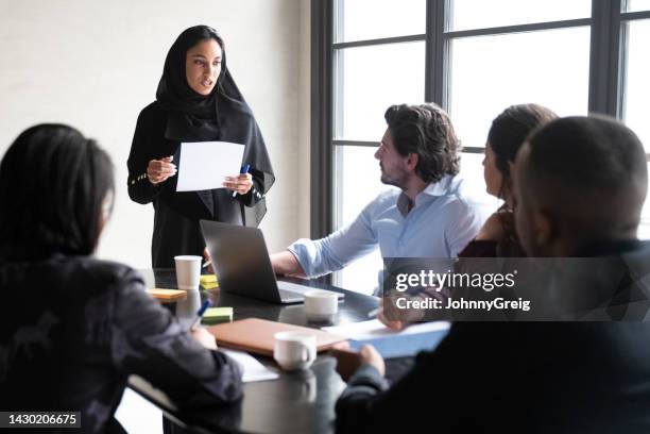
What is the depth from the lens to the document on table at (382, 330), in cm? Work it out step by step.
Edges: (332, 333), (448, 321)
True span across the view ≈ 27.7 cm
Apparent span = √((448 − 332)² + (333 − 321)²) = 117 px
Focal length ≈ 1590 px
Depth = focal length × true span ÷ apparent span = 1590 × 27.7 ÷ 117 = 376.4 cm
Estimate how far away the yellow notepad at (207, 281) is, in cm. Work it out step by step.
Edges: (199, 283), (218, 283)
True span across the view ≈ 6.0 cm
Apparent span = 218 − 199 = 19 px
Depth = focal length × true span ÷ apparent span = 1590 × 6.0 ÷ 19 = 502.1 cm
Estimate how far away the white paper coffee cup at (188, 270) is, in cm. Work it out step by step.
Edges: (188, 255), (188, 290)
True span across the view ≈ 10.7 cm
Apparent span = 290 − 255 = 35 px
Depth = focal length × true span ÷ apparent span = 1590 × 10.7 ÷ 35 = 486.1 cm
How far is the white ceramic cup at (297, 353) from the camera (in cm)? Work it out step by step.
Edges: (273, 351), (317, 351)
True span across the view ≈ 8.9 cm
Apparent span = 317 − 273 = 44 px
Depth = focal length × true span ÷ apparent span = 1590 × 8.9 ÷ 44 = 321.6 cm
